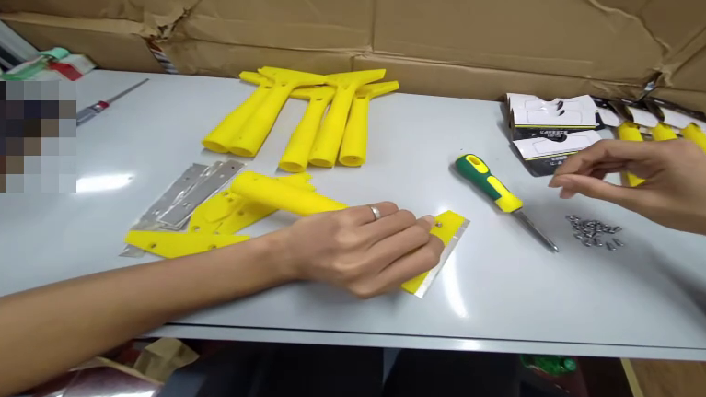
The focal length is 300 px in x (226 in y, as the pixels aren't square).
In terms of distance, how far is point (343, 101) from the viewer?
1.147ft

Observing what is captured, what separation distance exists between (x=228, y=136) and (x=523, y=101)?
1.212ft

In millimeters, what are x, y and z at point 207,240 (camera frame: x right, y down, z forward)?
(-128, 47, 298)

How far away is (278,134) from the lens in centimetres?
37.3

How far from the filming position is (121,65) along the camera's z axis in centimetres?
44.8

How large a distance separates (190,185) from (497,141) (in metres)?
0.35

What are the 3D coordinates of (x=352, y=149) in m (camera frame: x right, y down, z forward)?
(0.001, -0.072, 0.319)

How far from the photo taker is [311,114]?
35.3 cm

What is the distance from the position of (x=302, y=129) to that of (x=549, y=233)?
301 mm

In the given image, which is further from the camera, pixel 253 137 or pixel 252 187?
pixel 253 137

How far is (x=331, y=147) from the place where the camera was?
1.054ft

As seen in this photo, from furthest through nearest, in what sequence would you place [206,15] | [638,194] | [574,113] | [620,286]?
[206,15], [574,113], [620,286], [638,194]

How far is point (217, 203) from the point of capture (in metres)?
0.31

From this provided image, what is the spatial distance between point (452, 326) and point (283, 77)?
0.42 m

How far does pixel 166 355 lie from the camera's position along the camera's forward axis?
0.81 meters

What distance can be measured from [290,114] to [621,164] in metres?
0.37

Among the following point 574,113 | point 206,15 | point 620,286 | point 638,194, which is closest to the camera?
point 638,194

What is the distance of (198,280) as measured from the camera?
23.2cm

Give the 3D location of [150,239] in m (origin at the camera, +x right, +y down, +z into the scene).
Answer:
(-0.174, 0.044, 0.298)

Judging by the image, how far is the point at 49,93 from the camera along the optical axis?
38.3 cm

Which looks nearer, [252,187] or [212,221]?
[252,187]

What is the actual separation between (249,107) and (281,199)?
188 mm

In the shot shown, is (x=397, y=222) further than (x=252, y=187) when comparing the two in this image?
No
